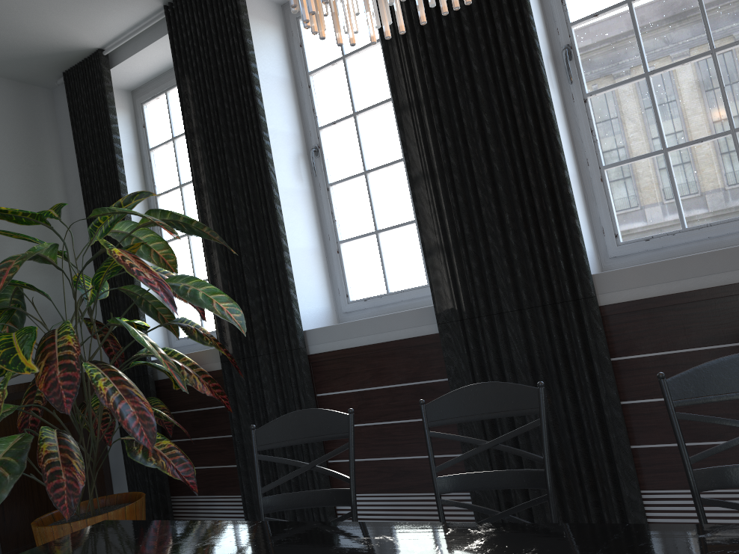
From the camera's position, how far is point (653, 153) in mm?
2842

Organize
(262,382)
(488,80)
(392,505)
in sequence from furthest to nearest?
(262,382) → (392,505) → (488,80)

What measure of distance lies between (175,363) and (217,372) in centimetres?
51

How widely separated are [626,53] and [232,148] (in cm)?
210

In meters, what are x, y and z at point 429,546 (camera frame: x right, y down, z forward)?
(0.13, 0.57, 1.42)

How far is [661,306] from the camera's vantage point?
8.32 ft

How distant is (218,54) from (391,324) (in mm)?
1854

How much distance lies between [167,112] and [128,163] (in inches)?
18.4

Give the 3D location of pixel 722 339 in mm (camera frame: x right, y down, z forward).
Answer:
(1296, 230, 2433)

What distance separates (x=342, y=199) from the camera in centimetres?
384

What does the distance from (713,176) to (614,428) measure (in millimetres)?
1121

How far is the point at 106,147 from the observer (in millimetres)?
4398

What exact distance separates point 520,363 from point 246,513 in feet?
6.19

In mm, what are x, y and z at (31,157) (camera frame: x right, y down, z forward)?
(-2364, -836, 4617)

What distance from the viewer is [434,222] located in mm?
3037

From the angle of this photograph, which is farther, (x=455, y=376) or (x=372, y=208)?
(x=372, y=208)

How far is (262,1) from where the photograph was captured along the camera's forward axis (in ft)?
12.7

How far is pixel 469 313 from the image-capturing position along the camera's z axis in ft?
9.64

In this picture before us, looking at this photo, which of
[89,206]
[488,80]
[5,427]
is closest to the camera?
[488,80]

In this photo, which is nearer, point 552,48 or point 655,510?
point 655,510

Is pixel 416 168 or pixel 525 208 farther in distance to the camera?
pixel 416 168

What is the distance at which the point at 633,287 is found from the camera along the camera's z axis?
102 inches

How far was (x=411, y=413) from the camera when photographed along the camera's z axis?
10.6 ft
